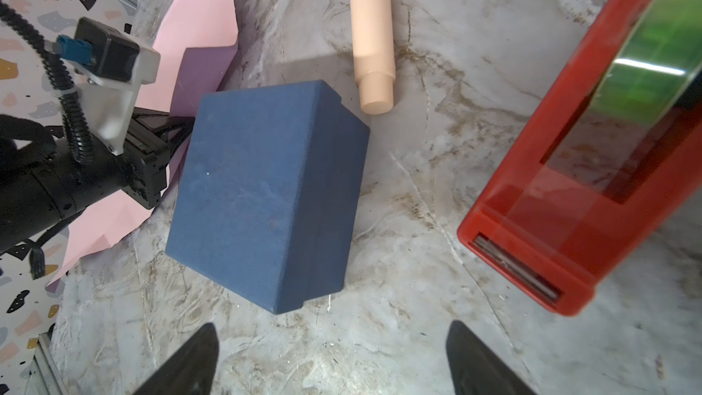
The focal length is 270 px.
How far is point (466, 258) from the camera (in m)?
0.17
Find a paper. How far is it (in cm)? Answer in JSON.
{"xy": [198, 5], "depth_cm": 39.1}
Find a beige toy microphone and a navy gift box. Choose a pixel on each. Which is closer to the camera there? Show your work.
Beige toy microphone: pixel (369, 25), depth: about 20.5 cm
Navy gift box: pixel (270, 192), depth: about 16.7 cm
Compare the depths: 16.7 < 20.5
Answer: navy gift box
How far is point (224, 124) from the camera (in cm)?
20.6
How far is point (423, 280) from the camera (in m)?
0.18
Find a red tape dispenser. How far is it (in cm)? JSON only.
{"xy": [579, 152], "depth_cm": 10.2}
